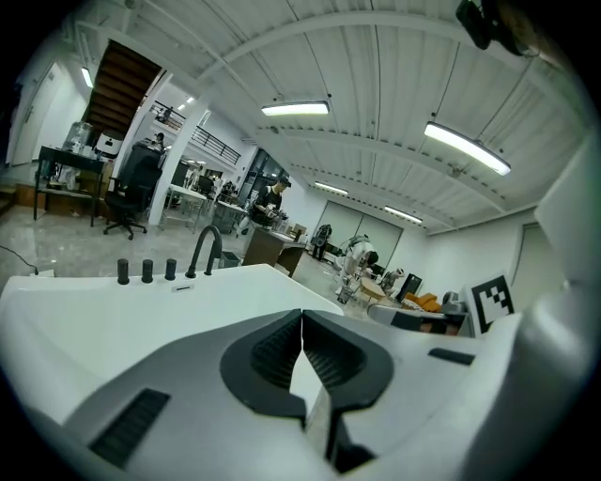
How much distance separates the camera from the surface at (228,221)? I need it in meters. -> About 3.60 meters.
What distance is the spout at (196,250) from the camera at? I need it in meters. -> About 0.58 meters.
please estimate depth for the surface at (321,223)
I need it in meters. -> About 5.46 meters.
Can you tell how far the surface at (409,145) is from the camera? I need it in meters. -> About 1.73 meters.
